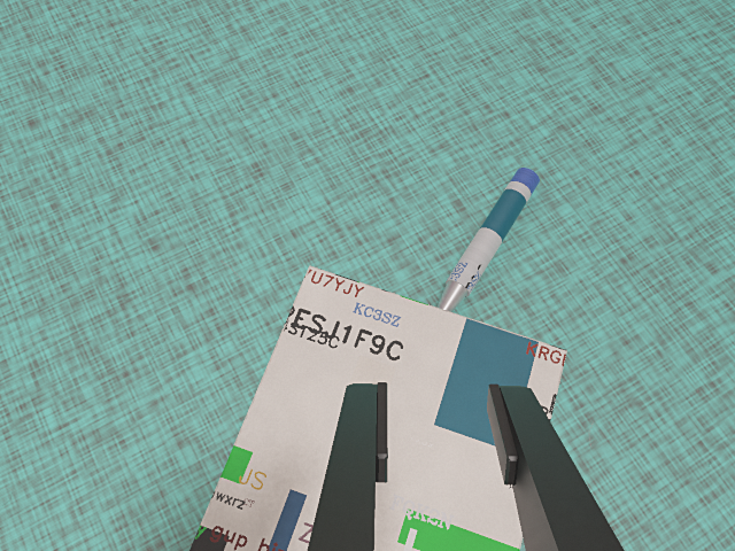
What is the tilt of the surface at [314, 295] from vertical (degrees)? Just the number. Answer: 90
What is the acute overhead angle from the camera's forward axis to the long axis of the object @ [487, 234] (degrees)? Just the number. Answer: 28
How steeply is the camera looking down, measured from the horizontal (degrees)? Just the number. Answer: 66
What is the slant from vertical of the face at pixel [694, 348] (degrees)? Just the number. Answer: 90
